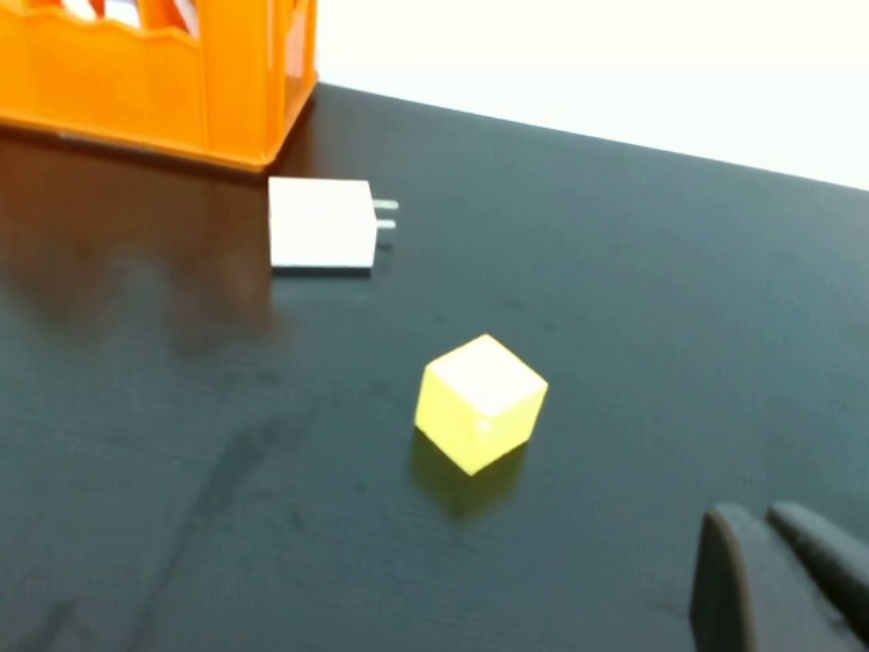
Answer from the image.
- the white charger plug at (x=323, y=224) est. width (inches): 1.8
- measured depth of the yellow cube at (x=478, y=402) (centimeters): 32.4
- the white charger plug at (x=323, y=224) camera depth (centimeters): 41.0
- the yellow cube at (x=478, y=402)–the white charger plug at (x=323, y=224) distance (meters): 0.140
